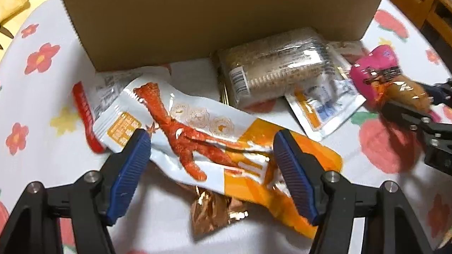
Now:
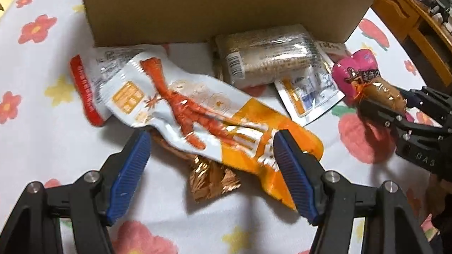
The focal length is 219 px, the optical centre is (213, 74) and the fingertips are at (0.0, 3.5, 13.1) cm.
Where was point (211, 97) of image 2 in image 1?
[212, 121]
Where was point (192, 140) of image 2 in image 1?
[192, 170]
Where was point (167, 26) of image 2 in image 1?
[166, 45]
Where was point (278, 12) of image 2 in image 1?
[284, 15]
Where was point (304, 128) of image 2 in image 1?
[320, 143]
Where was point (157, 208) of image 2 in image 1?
[162, 237]
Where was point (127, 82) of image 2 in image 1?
[122, 113]
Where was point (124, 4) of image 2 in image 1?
[117, 28]
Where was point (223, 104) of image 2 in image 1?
[226, 127]
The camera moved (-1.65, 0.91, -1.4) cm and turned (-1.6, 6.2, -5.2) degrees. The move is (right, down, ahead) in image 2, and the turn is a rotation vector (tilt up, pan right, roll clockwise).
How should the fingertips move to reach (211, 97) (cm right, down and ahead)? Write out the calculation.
In image 1: (212, 121)
Lens distortion: small
With the camera's turn undone = (212, 121) rotated by (1.6, -6.2, 5.2) degrees = (184, 114)
Parallax in x = 184 − 211 = -27 px
Pixels from centre = 184 − 213 = -29 px
Depth = (focal length × move right − pixels from centre × move ahead) / parallax = (219 × (-1.65) − (-29) × (-1.4)) / (-27) = (-361.35 − 40.6) / (-27) = -401.95 / (-27) = 14.9 cm
Right of the camera = (x − centre x) × depth / focal length = (211 − 213) × 14.9 / 219 = -0.1 cm
Down from the camera = (y − centre y) × depth / focal length = (97 − 74) × 14.9 / 219 = 1.6 cm
From the fingertips = (right, down, depth) − fingertips = (-0.1, 1.6, 14.9) − (0.0, 3.5, 13.1) = (-0.1, -1.9, 1.8) cm
Would closing now pinch that exact spot? no
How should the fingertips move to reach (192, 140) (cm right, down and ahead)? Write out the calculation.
In image 1: (192, 170)
Lens distortion: small
With the camera's turn undone = (192, 170) rotated by (1.6, -6.2, 5.2) degrees = (160, 161)
Parallax in x = 160 − 192 = -32 px
Pixels from centre = 160 − 213 = -53 px
Depth = (focal length × move right − pixels from centre × move ahead) / parallax = (219 × (-1.65) − (-53) × (-1.4)) / (-32) = (-361.35 − 74.2) / (-32) = -435.55 / (-32) = 13.6 cm
Right of the camera = (x − centre x) × depth / focal length = (192 − 213) × 13.6 / 219 = -1.3 cm
Down from the camera = (y − centre y) × depth / focal length = (140 − 74) × 13.6 / 219 = 4.1 cm
From the fingertips = (right, down, depth) − fingertips = (-1.3, 4.1, 13.6) − (0.0, 3.5, 13.1) = (-1.3, 0.6, 0.5) cm
Would closing now pinch that exact spot? yes
